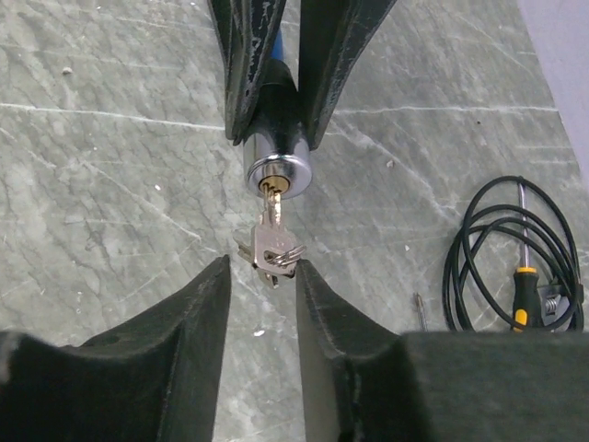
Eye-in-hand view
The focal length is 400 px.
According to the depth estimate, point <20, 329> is 0.236 m from the camera.
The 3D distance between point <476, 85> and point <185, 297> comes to 0.421 m.
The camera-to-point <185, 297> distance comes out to 0.103 m.
